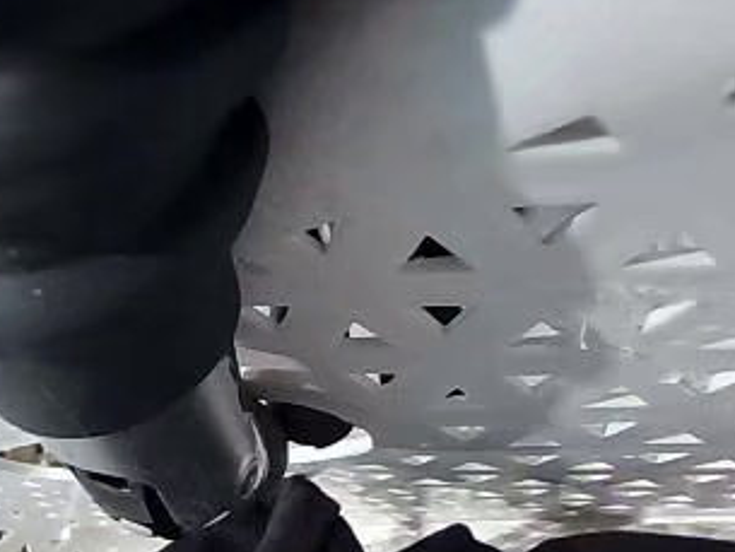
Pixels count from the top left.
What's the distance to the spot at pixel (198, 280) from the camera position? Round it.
0.06 m
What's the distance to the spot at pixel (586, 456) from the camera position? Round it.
0.13 m
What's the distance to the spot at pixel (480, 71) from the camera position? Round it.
0.06 m
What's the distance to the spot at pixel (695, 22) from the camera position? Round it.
0.06 m
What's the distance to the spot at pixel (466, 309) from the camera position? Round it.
0.09 m
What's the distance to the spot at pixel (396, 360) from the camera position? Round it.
0.10 m
